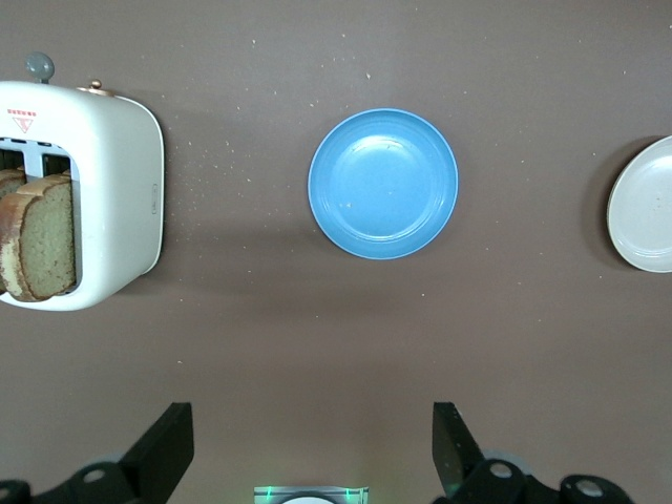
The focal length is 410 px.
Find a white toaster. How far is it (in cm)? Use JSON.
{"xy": [91, 131], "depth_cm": 37.6}
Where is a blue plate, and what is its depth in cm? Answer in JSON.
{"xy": [383, 168], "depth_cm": 54.7}
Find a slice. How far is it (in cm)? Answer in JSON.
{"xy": [36, 214], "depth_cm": 34.1}
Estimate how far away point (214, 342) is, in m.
0.610
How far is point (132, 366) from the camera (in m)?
0.614
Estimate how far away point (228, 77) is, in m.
0.513
